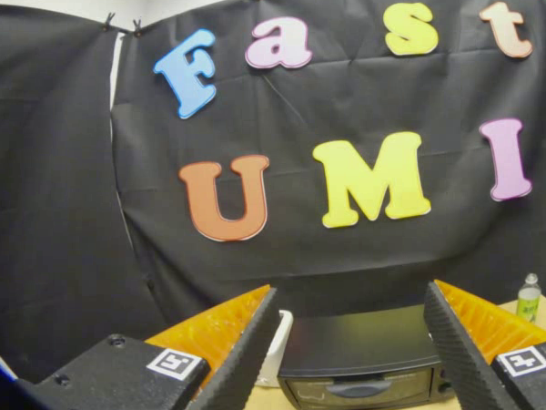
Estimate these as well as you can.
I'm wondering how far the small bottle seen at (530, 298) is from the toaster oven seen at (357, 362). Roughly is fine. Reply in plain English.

Roughly 43 centimeters.

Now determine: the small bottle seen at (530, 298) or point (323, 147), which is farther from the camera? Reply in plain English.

Point (323, 147) is the farther one.

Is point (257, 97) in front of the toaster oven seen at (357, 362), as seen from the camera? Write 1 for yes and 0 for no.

0

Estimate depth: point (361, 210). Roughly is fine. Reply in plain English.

About 85 centimeters from the camera.

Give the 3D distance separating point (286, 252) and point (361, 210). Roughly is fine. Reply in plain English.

They're about 28 centimeters apart.

